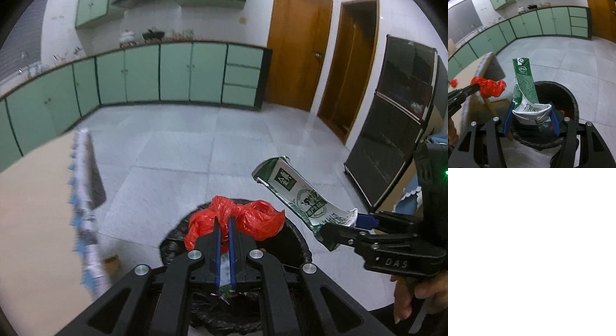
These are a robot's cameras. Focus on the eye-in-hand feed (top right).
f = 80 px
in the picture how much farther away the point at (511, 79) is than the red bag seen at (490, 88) 85.7 centimeters
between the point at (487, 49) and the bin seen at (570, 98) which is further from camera The point at (487, 49)
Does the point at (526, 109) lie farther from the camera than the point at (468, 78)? No
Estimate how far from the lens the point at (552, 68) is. 91.5 centimeters
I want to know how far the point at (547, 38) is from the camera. 162.8 centimeters
